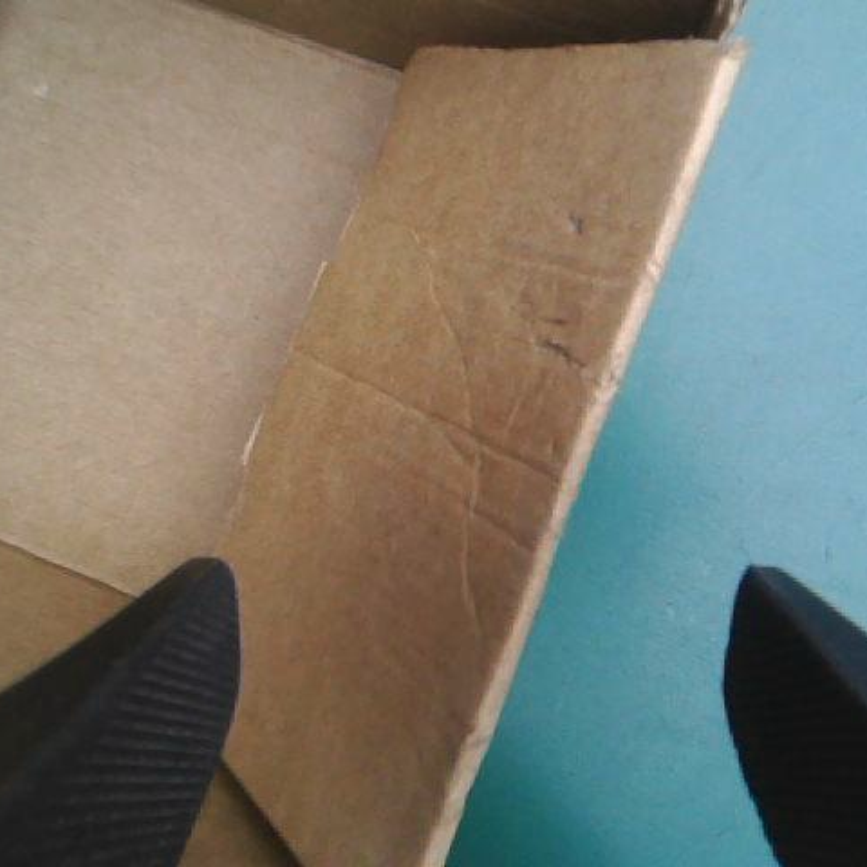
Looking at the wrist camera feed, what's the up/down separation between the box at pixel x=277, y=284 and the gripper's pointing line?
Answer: Up: 1.2 centimetres.
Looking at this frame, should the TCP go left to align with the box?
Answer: Yes.
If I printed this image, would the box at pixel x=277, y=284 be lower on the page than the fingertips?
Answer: No.
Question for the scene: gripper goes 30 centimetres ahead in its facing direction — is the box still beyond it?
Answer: No.
